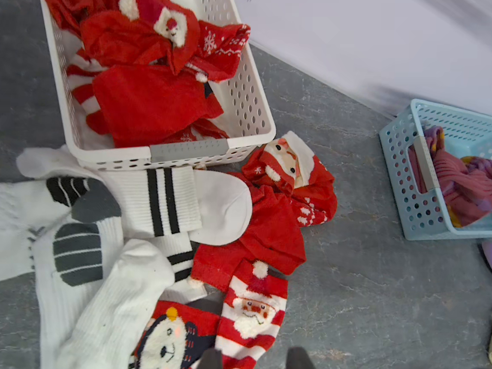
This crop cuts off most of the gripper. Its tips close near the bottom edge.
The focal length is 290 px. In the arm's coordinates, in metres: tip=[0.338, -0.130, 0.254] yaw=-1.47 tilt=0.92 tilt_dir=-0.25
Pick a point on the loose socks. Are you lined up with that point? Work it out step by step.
Loose socks: at (158, 207)
Spot straight below the gripper: (154, 338)
Error right in the picture ≈ -0.010 m
Error up in the picture ≈ 0.124 m
Picture right, in the arm's axes = (cos(yaw), sin(yaw)) = (cos(-1.47), sin(-1.47)) = (0.101, -0.995)
Picture up, in the arm's axes = (-sin(yaw), cos(yaw)) = (0.995, 0.101)
Move = error right × picture right + error up × picture up = -0.010 × (0.101, -0.995) + 0.124 × (0.995, 0.101) = (0.122, 0.022) m
New position = tip + move = (0.338, -0.130) + (0.122, 0.022) = (0.460, -0.108) m
Distance to move = √(0.122² + 0.022²) = 0.124 m
Lined up (within 0.02 m)? 0.124 ≥ 0.02, so no
